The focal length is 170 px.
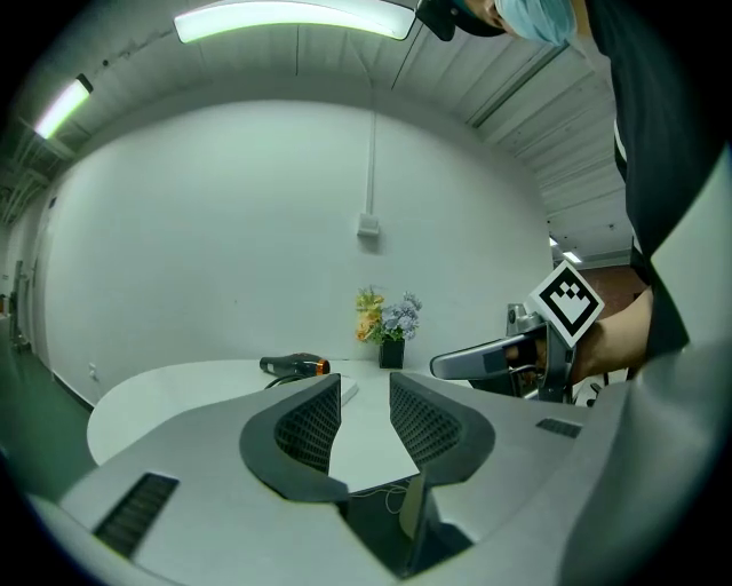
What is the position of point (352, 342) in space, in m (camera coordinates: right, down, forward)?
(-0.061, 0.223, 0.746)

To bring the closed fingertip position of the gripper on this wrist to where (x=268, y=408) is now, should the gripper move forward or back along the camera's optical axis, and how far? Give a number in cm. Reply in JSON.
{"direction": "back", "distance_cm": 4.9}

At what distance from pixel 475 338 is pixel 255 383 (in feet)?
3.642

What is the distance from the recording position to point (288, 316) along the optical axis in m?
0.683

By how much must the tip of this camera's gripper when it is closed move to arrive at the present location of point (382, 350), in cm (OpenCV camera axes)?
(5.5, 17.5, 54.7)

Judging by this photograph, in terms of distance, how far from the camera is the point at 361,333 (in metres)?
0.542

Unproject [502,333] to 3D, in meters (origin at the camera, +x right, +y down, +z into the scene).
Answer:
(0.945, 0.285, 1.003)

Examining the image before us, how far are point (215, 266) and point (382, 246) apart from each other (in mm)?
764

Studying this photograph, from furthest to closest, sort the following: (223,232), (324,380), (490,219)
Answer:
(490,219), (223,232), (324,380)

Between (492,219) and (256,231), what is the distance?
4.729 ft

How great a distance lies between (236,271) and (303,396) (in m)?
0.776

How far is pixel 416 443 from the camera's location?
0.077m

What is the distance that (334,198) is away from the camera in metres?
0.746

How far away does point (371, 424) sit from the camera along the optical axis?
1.100 feet

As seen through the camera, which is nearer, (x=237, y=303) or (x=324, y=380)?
(x=324, y=380)

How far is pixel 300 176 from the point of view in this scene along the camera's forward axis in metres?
0.708

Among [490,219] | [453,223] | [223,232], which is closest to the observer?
[223,232]

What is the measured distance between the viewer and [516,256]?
107.3 centimetres

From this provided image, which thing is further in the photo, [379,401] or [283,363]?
[283,363]

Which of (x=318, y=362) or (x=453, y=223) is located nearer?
(x=318, y=362)

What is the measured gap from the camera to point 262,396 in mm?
70

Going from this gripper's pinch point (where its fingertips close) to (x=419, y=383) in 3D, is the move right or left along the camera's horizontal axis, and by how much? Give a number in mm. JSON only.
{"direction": "right", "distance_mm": 23}

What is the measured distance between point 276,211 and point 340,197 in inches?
11.88

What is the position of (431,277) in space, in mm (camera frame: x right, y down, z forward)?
(337, -78, 860)

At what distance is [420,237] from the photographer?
85.1 cm

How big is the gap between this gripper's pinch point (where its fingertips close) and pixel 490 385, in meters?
0.163

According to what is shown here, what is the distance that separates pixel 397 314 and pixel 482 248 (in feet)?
2.702
